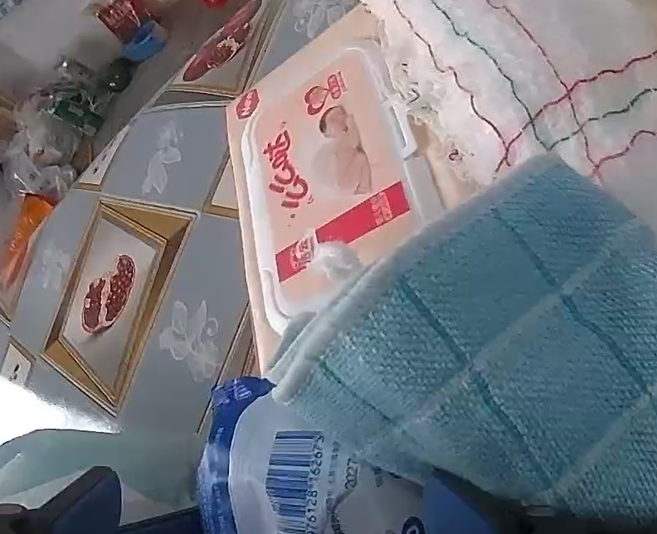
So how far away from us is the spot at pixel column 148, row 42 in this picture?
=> Approximately 159.8 cm.
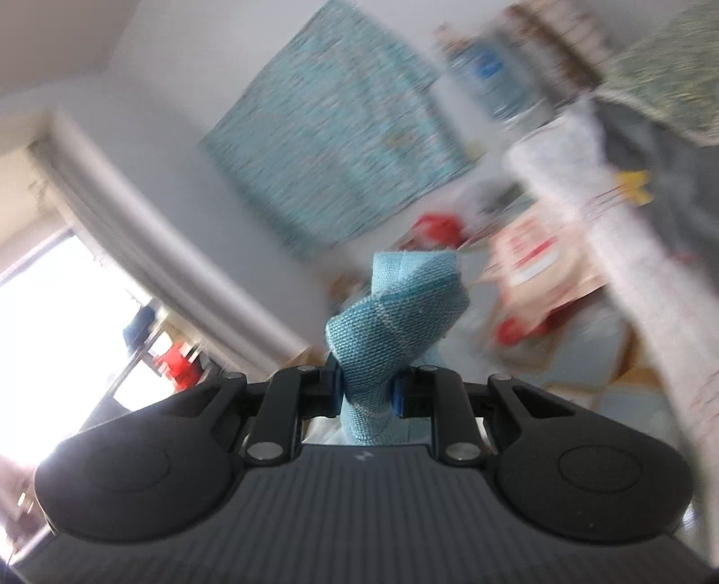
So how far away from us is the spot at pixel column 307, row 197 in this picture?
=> Approximately 193.0 cm.
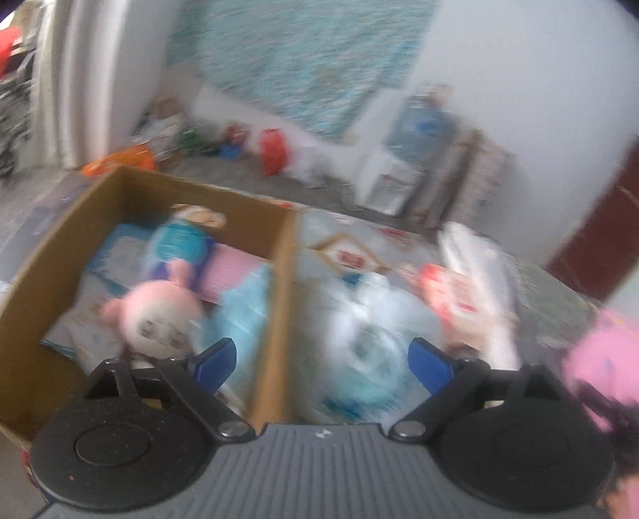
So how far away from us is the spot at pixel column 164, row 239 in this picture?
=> Approximately 35.9 cm.
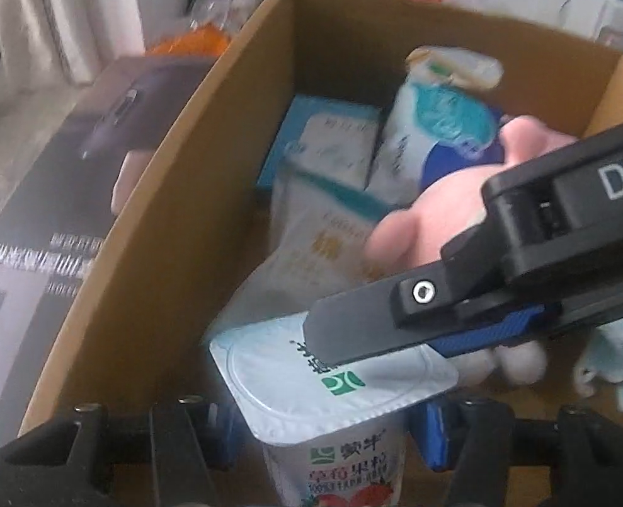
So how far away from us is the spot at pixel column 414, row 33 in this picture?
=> Approximately 33.4 cm.
